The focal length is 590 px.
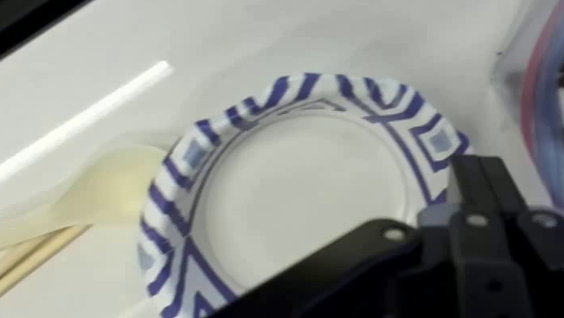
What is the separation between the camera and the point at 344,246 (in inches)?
4.54

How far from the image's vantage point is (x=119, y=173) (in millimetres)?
260

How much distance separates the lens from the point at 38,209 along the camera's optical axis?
0.267 m

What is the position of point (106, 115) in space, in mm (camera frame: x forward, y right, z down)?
(259, -72, -19)

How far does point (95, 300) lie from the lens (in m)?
0.292

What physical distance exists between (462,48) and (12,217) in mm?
211

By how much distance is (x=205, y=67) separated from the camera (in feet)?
0.838

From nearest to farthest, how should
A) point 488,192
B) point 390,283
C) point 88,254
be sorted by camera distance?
point 390,283, point 488,192, point 88,254

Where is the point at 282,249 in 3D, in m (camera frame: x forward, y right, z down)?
(0.291, 0.001, 0.044)

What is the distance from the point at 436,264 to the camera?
0.388 feet

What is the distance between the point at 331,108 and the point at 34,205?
0.133 metres

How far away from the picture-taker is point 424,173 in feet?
0.891

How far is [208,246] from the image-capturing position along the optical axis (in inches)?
10.93

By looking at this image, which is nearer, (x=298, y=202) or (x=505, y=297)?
(x=505, y=297)

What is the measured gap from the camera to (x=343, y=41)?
258 mm

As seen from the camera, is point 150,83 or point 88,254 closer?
point 150,83

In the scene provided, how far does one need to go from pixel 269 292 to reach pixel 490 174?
2.85 inches

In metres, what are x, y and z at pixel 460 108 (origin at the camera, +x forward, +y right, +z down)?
(0.277, 0.087, -0.024)

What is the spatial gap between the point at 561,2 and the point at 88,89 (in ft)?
0.704

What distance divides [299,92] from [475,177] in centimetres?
9.7

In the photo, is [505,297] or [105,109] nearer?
[505,297]

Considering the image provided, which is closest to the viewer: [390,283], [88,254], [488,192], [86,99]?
[390,283]

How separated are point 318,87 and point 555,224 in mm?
122
